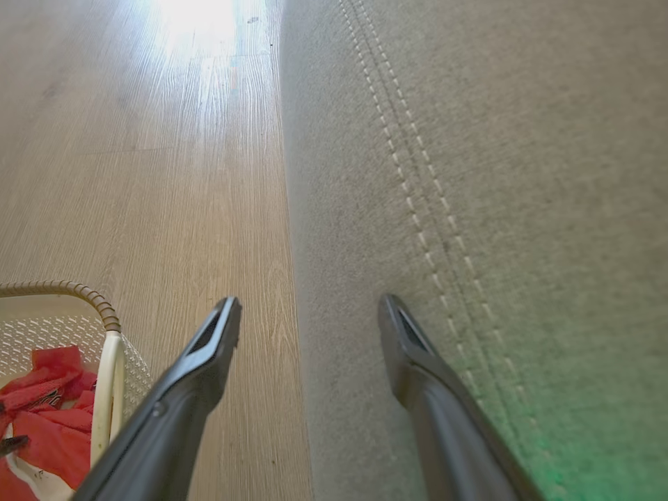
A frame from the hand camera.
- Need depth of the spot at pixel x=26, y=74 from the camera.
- The depth is 68.4 centimetres.
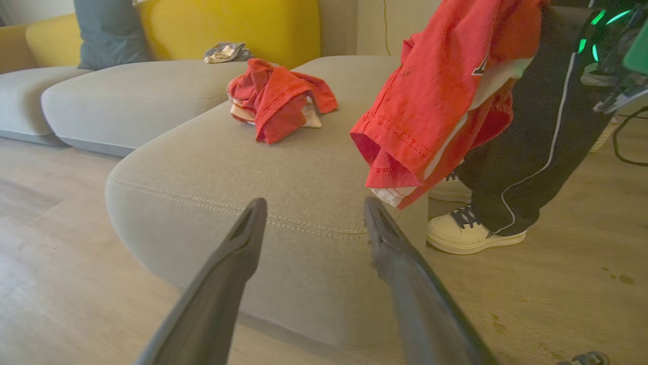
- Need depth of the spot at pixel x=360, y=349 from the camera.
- The depth is 47.2 centimetres.
